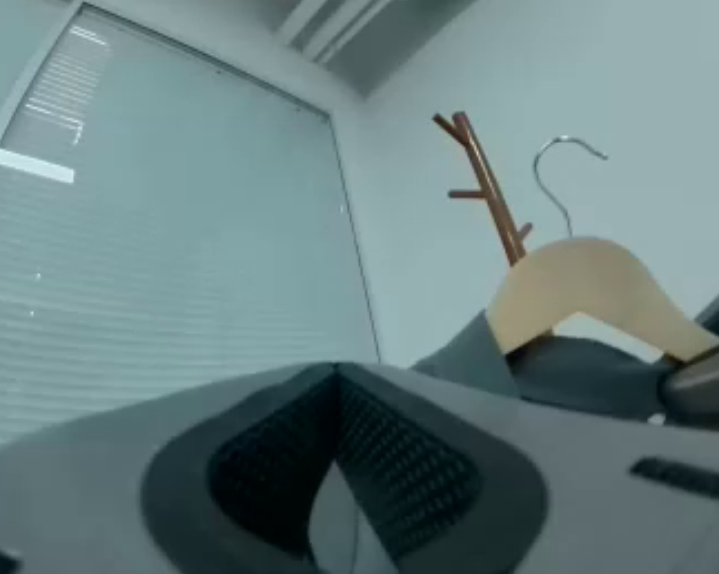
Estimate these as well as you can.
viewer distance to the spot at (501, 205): 49 cm.
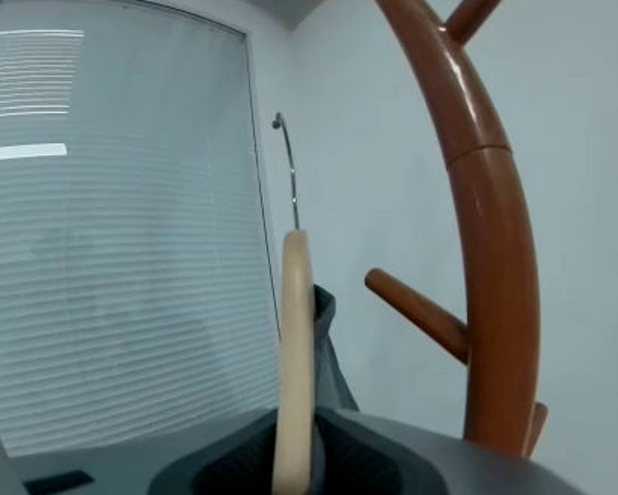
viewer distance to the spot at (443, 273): 54 cm.
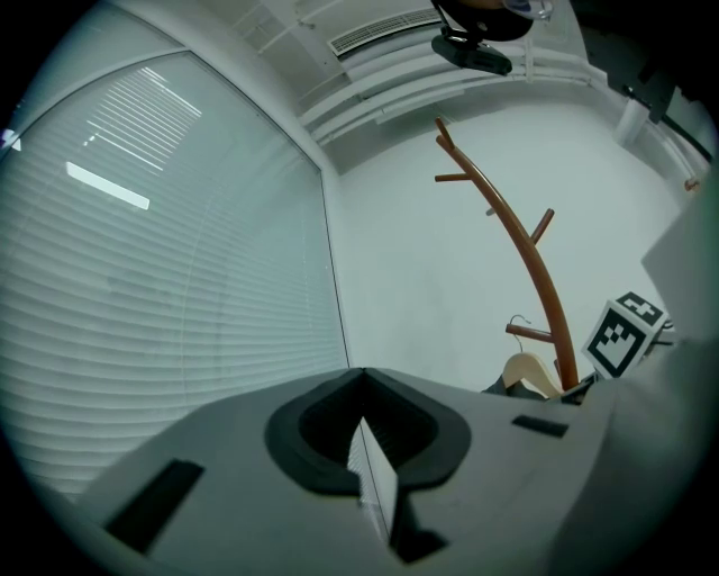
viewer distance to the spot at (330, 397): 7 cm.
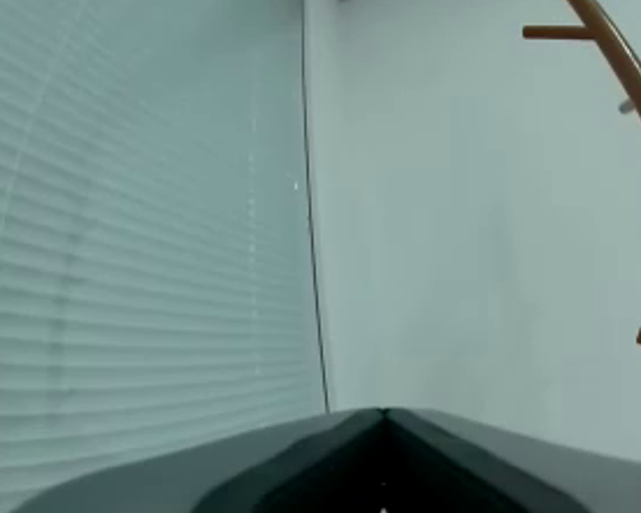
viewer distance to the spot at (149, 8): 45 cm.
